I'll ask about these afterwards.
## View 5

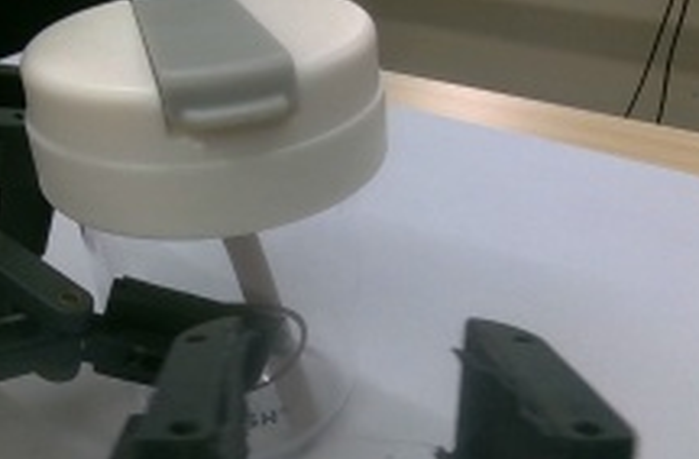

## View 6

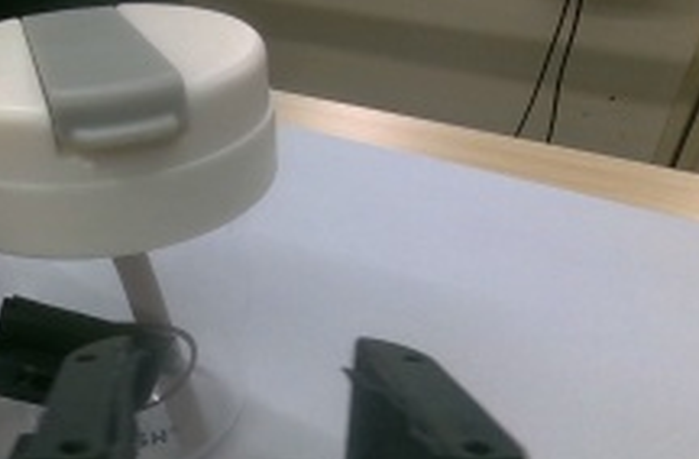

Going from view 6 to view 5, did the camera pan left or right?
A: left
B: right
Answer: A: left
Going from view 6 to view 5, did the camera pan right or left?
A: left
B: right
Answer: A: left
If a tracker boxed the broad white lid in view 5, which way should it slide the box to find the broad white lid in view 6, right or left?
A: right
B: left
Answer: B: left
